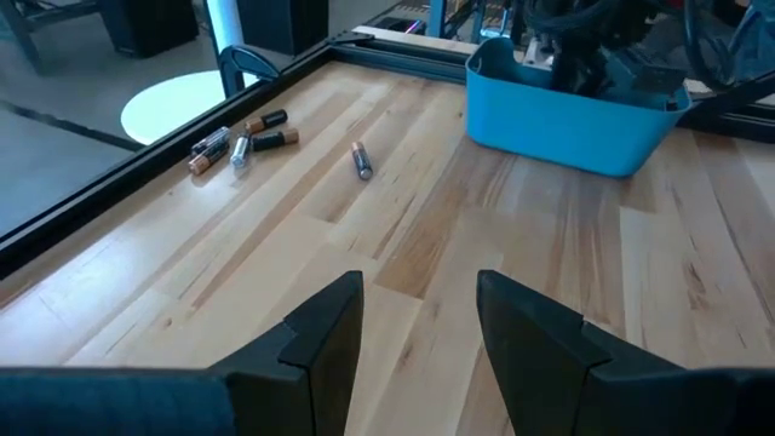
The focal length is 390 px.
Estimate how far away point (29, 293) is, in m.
0.26
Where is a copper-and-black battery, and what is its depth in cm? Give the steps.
Location: (275, 139)
Opposite edges: (252, 145), (298, 134)
Size in the image = sqrt((298 - 252)**2 + (145 - 134)**2) = 47 px
Actual size ~ 4.8 cm
Distance from the camera = focal length * actual size / size in the image = 390 * 4.8 / 47 = 39.8 cm
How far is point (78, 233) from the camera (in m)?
0.31
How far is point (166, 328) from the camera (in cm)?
24.8
